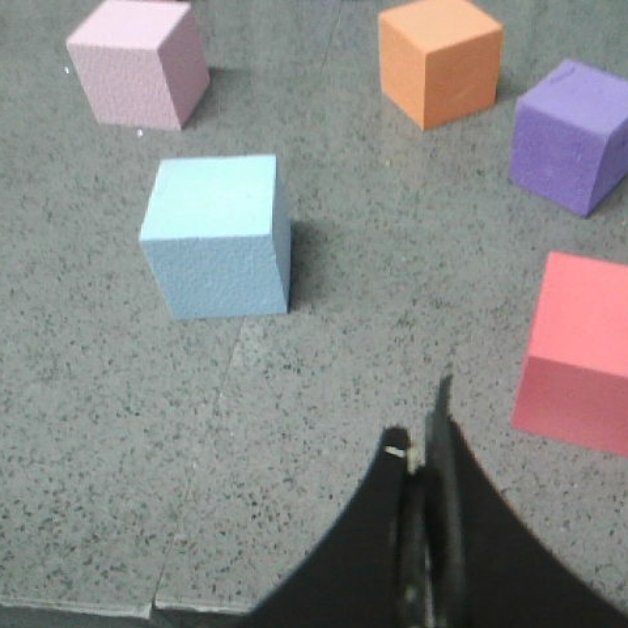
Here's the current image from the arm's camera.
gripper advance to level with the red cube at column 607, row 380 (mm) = 125
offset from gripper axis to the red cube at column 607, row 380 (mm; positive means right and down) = [+72, +46]
